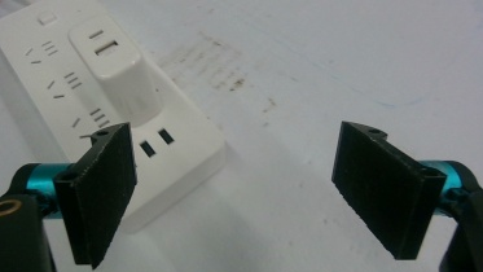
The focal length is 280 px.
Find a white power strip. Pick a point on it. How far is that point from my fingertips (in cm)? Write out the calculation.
Where the fingertips would meet: pixel (234, 171), depth ≈ 11.2 cm
White power strip: pixel (70, 61), depth ≈ 21.2 cm
Ahead = object depth - fingertip depth = 21.2 - 11.2 = 10.0 cm
Right of the fingertips ≈ -11.6 cm
Down from the fingertips ≈ -7.7 cm
Straight-line distance = √(ahead² + right² + down²) = √(10.0² + (-11.6)² + (-7.7)²) = 17.1 cm
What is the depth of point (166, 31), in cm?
26.5
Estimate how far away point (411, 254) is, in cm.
7.9
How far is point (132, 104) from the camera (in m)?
0.164
